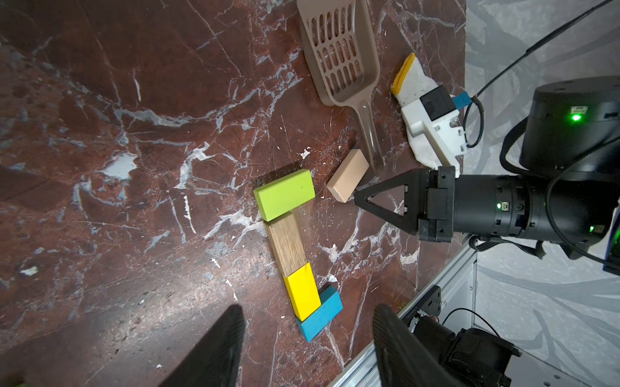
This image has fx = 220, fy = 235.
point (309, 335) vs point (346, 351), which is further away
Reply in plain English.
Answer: I think point (346, 351).
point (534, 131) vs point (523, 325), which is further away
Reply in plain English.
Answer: I think point (523, 325).
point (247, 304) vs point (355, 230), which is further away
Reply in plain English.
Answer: I think point (355, 230).
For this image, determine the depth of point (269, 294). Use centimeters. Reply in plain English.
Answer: Its depth is about 23.8 centimeters.
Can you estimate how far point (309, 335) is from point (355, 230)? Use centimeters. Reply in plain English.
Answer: Straight line: 13.5 centimeters.
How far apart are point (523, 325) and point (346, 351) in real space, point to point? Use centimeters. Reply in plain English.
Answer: Roughly 55.7 centimeters in a straight line.
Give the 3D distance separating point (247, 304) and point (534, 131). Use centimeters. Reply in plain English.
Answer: 29.5 centimeters
